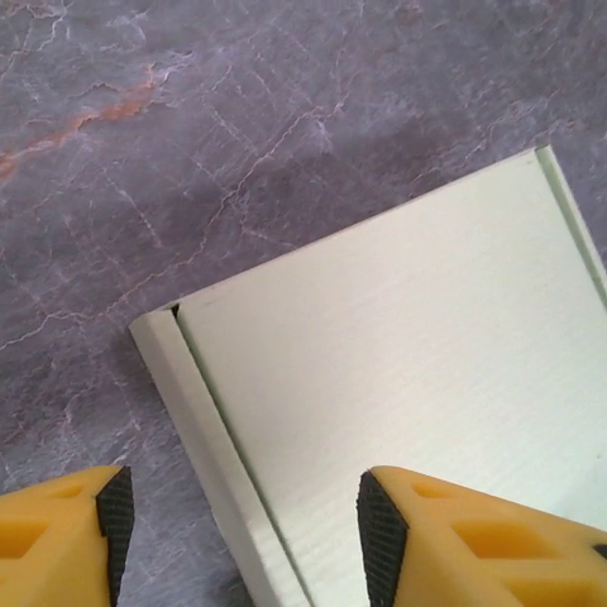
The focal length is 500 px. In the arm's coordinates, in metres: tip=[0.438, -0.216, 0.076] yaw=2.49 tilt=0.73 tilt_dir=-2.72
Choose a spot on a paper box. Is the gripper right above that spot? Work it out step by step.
Paper box: pixel (447, 340)
Where the gripper would land: (205, 470)
Gap right in the picture ~ 0.072 m
Gap up in the picture ~ 0.032 m
Picture right, in the arm's axes = (cos(yaw), sin(yaw)) = (cos(2.49), sin(2.49)) = (-0.795, 0.606)
Picture up, in the arm's axes = (-sin(yaw), cos(yaw)) = (-0.606, -0.795)
Move = gap right * picture right + gap up * picture up = 0.072 * (-0.795, 0.606) + 0.032 * (-0.606, -0.795) = (-0.077, 0.018) m
Target = tip + move = (0.438, -0.216) + (-0.077, 0.018) = (0.361, -0.198) m
Length of the move = sqrt((-0.077)**2 + 0.018**2) = 0.079 m
Lined up (within 0.02 m)? 0.079 >= 0.02, so no
